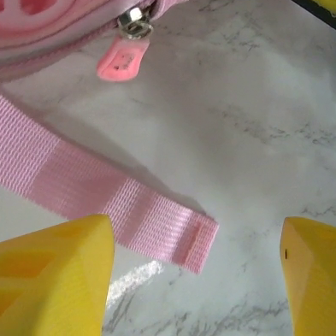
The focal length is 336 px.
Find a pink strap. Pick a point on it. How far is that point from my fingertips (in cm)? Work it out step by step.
Where the fingertips would meet: at (197, 233), depth: about 9.5 cm
Pink strap: at (127, 211), depth: about 14.3 cm
Ahead = object depth - fingertip depth = 14.3 - 9.5 = 4.8 cm
Right of the fingertips: about -3.0 cm
Down from the fingertips: about 0.6 cm
Total distance = sqrt(ahead^2 + right^2 + down^2) = sqrt(4.8^2 + (-3.0)^2 + 0.6^2) = 5.7 cm
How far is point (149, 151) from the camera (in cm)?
15.1
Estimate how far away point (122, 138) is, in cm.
14.6
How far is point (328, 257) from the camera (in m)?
0.069
